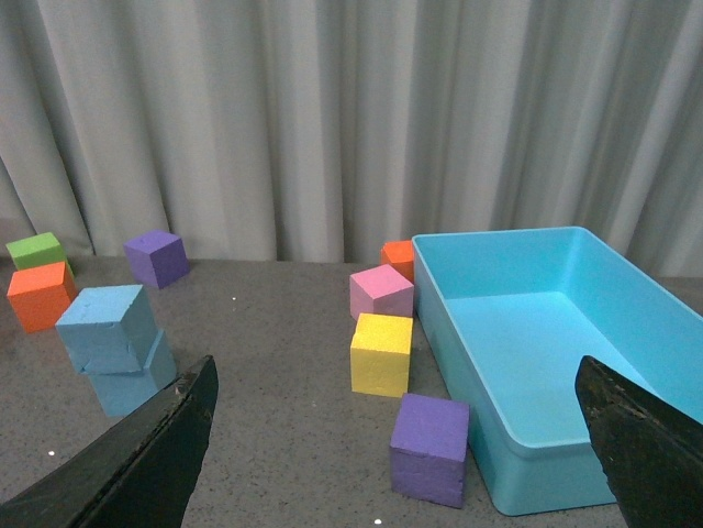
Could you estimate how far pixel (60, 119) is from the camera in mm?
620 mm
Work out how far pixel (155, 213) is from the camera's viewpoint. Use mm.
678 mm
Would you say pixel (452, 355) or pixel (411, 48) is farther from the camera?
pixel (411, 48)
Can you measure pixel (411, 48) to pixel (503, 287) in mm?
336 mm
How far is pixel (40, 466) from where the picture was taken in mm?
387 mm
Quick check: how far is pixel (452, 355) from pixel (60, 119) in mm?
625 mm
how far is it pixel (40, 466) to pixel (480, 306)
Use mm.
507 mm
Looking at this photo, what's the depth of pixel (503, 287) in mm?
602 mm
